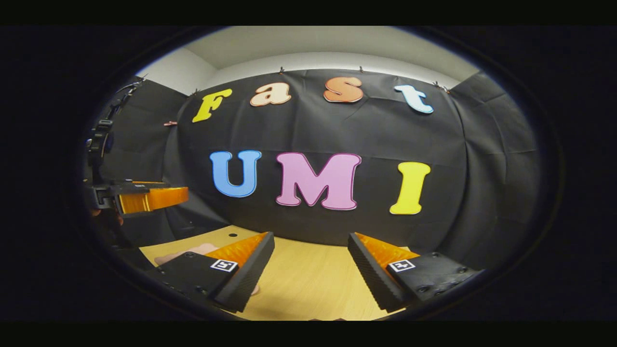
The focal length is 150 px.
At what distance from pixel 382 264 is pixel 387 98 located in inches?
29.16

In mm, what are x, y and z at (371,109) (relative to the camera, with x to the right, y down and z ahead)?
(278, -380, 514)

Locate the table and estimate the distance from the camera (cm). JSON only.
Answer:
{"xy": [299, 284], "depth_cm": 43.4}

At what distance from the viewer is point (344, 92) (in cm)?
52.9

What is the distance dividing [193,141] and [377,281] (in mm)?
934

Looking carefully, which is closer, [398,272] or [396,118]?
[398,272]

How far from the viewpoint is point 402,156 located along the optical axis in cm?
52.5

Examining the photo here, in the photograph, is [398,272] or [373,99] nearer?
[398,272]

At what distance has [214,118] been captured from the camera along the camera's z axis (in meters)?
0.597

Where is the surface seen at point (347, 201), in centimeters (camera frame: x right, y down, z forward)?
(17.0, 7.9, 61.9)

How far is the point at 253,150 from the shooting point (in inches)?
26.24

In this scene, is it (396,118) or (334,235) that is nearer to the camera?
(396,118)

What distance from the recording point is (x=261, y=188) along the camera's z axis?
695mm

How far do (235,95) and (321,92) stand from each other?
0.506 meters

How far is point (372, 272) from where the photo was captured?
0.240 ft

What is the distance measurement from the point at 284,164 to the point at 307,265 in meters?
0.545

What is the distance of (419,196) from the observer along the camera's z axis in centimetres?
54.0

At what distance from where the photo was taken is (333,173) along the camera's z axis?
603mm
